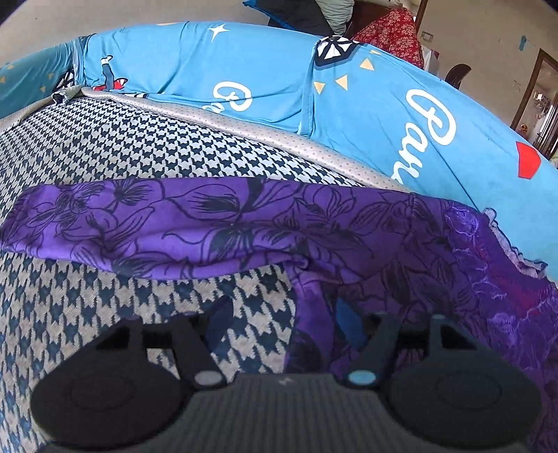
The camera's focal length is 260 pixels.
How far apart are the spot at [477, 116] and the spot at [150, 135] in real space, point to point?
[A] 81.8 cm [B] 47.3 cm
B
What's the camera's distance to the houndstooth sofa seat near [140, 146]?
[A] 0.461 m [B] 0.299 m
B
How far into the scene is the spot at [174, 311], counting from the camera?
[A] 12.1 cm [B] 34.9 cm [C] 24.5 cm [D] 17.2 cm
D
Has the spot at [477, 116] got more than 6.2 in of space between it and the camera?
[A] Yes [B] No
A
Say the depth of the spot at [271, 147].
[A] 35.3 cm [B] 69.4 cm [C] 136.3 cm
A
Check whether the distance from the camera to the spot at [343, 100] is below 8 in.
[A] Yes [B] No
B
